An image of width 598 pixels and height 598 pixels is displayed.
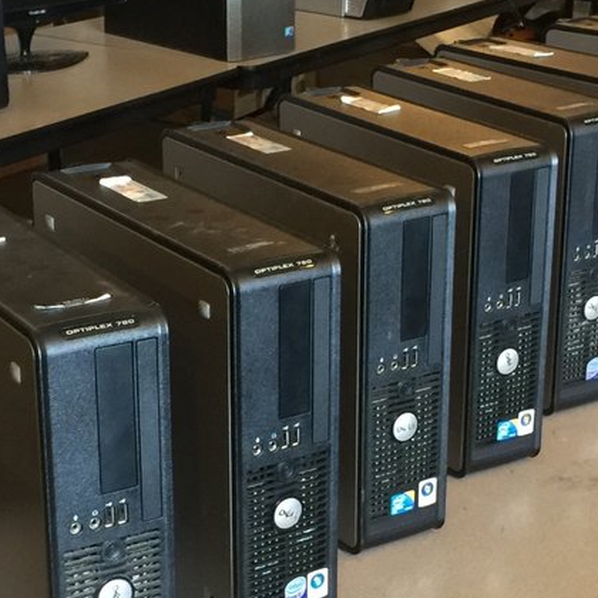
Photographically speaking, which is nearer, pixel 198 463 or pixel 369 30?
pixel 198 463

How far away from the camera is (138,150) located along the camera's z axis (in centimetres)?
505

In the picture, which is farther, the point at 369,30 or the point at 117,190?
the point at 369,30

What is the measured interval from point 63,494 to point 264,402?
185 mm

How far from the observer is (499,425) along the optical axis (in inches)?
57.2

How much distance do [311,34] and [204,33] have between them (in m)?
0.28

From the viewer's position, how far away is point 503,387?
1440mm

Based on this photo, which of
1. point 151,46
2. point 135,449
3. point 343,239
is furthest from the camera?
point 151,46

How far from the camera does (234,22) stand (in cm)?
305

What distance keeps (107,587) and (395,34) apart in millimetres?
2534

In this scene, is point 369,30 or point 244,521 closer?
point 244,521

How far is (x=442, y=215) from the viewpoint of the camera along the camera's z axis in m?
1.24

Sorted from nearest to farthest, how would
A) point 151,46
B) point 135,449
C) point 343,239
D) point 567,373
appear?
point 135,449 → point 343,239 → point 567,373 → point 151,46

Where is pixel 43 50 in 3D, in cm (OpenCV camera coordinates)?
(-53, -52, 324)

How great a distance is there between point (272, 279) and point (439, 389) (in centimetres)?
25

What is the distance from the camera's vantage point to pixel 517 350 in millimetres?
1416

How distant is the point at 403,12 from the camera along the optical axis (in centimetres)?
350

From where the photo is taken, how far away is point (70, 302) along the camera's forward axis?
1.01 meters

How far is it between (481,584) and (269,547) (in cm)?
23

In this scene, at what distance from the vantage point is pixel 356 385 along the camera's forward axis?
1.24 m

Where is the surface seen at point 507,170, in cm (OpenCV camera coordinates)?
(18, -11, 135)

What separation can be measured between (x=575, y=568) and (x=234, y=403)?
15.6 inches

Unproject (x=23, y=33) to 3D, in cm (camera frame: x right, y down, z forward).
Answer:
(-55, -53, 312)
